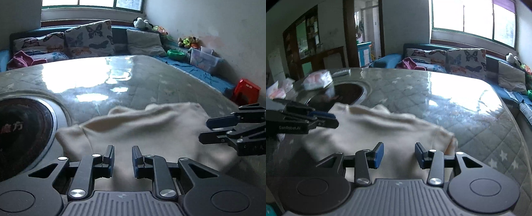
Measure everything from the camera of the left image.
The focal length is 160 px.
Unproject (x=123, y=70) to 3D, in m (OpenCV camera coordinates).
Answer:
(-0.033, -0.126, 0.515)

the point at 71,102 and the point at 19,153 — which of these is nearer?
the point at 19,153

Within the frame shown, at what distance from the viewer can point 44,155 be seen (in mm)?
191

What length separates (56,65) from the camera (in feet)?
1.630

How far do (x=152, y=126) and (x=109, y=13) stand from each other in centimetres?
294.4

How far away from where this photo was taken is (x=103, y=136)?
0.675 ft

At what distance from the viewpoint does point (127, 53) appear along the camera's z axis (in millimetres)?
2103

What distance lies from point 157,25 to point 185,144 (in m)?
3.090

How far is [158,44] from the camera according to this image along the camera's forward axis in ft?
7.627

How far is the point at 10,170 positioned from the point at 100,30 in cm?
197.1

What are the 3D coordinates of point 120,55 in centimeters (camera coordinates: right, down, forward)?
(-16.0, -71.4, 199.7)

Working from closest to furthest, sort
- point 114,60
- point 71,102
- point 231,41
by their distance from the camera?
point 71,102
point 114,60
point 231,41

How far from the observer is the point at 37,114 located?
0.865 feet

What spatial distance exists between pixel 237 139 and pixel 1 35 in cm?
221.7

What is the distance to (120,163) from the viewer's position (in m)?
0.162

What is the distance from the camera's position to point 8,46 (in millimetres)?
1317

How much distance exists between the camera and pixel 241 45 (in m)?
1.580

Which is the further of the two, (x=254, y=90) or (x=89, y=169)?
(x=254, y=90)

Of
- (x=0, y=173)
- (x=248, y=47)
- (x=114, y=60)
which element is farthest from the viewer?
(x=248, y=47)

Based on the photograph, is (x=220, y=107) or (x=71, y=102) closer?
(x=71, y=102)

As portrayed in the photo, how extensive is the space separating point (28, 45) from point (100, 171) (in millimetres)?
1837

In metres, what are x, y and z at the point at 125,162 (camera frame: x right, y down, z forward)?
(-0.008, 0.060, 0.164)

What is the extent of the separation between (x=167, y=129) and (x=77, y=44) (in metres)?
1.802
